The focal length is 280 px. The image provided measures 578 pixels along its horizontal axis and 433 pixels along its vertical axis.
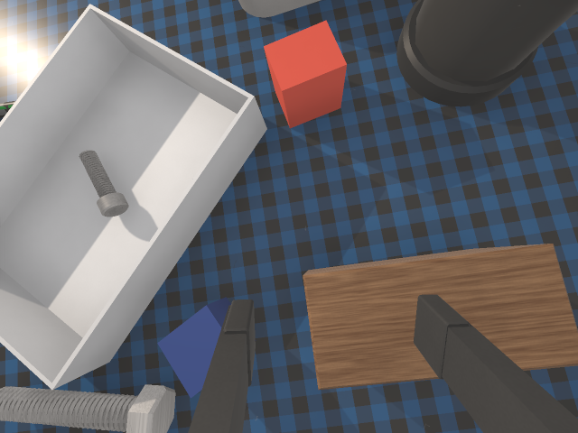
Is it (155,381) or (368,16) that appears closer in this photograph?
(155,381)

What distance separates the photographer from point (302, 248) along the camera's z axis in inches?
8.04

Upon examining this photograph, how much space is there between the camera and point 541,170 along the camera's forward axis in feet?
0.640

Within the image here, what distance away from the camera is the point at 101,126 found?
0.767ft

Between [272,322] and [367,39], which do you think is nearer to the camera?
[272,322]

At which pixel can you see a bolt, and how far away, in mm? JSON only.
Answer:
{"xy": [90, 409], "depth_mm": 180}

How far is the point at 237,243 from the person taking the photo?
210 mm

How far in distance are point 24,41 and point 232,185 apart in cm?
24.6

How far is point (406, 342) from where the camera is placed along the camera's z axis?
4.85 inches

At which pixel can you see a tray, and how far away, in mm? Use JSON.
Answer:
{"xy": [143, 158], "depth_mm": 225}

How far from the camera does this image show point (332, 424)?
185 mm

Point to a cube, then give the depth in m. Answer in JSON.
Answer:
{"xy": [195, 345], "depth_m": 0.166}

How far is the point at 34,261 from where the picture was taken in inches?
8.73

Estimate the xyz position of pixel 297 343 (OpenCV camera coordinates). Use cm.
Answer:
(0.6, 8.8, 19.5)

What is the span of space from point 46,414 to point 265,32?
317 millimetres

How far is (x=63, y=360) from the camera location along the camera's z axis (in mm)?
181

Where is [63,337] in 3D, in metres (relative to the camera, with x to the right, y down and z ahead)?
(-0.158, 0.085, 0.198)

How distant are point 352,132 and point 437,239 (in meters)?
0.099

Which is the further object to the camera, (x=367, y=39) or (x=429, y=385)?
(x=367, y=39)

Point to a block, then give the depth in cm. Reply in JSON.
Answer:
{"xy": [475, 285], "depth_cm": 12.4}

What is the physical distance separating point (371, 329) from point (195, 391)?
110 mm
